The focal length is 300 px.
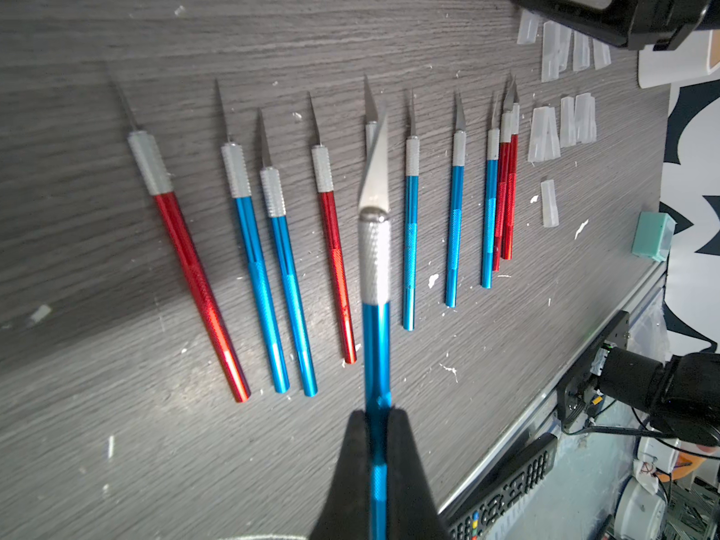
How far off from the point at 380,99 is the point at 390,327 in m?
0.128

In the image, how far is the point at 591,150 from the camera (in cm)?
30.7

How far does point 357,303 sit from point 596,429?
0.460 m

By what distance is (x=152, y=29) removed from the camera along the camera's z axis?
0.357 feet

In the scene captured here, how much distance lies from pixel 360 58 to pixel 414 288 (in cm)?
12.5

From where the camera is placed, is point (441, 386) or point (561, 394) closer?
point (441, 386)

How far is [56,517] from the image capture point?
0.405 feet

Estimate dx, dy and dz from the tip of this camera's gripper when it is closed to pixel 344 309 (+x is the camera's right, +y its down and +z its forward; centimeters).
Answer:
(-1.2, -2.7, 7.2)

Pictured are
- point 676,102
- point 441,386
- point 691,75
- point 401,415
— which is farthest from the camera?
point 676,102

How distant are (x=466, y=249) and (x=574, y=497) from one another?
1.573 feet

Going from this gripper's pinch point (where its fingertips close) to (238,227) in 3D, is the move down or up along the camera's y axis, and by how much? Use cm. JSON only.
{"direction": "up", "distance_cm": 6.5}

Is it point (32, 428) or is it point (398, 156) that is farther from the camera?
point (398, 156)

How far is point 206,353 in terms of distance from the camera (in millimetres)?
141

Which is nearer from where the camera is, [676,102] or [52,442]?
[52,442]

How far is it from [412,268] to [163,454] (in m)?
0.152

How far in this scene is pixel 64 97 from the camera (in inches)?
3.98

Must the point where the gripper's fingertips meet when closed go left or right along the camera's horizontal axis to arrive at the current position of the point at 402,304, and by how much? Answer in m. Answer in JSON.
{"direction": "right", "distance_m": 0.024}

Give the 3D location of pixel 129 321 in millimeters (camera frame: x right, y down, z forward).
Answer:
(-90, 19, 123)

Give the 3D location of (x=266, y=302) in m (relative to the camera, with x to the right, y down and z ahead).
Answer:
(-0.044, 0.014, 0.145)

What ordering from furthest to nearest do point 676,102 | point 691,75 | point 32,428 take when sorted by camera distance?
point 676,102, point 691,75, point 32,428

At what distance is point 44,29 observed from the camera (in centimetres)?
9.6

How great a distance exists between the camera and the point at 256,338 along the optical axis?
15.2cm

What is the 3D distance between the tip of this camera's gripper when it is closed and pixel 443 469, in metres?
0.211

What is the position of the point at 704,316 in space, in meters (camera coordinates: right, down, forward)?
(0.633, 0.080, 0.529)

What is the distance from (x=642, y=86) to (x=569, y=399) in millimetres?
369

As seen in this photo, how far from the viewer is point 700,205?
0.467m

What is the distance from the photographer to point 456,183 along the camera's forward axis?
19.9cm
